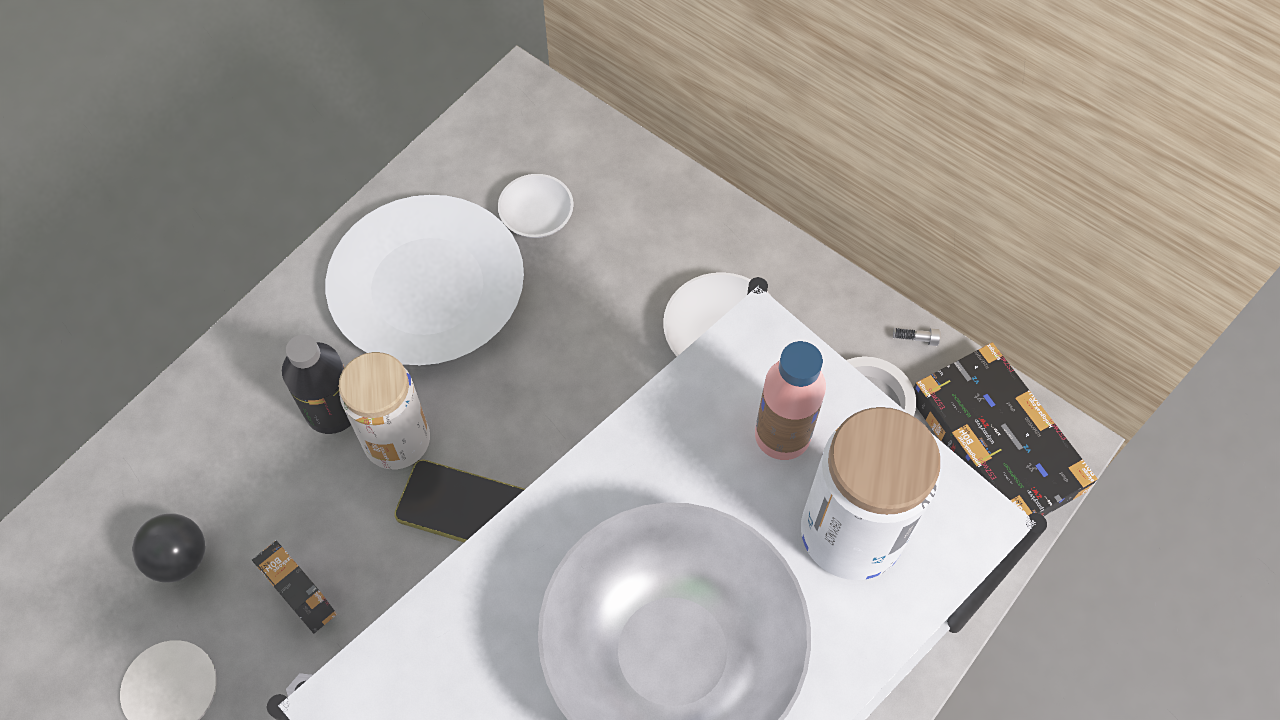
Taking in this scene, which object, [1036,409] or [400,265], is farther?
[400,265]

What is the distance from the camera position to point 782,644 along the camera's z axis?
0.914 m

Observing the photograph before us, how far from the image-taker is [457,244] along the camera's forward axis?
4.721 ft

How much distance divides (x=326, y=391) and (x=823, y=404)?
50.7 cm

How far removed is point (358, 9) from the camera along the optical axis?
2.728 m

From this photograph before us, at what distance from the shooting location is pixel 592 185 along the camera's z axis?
148.1 cm

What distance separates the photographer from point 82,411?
7.547 feet

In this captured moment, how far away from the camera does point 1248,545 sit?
2.192m

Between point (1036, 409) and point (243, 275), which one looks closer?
point (1036, 409)

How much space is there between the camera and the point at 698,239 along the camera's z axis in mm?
1447

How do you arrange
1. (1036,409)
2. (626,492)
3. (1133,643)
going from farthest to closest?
1. (1133,643)
2. (1036,409)
3. (626,492)

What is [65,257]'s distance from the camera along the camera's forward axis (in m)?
2.447

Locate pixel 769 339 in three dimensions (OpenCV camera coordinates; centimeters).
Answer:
(10.7, -1.7, 106.1)

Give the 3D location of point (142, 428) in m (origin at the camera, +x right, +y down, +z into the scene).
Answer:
(-0.519, 0.072, 1.340)

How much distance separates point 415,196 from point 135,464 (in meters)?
0.414

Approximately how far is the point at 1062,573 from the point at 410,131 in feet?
4.896

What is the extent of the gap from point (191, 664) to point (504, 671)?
0.442m
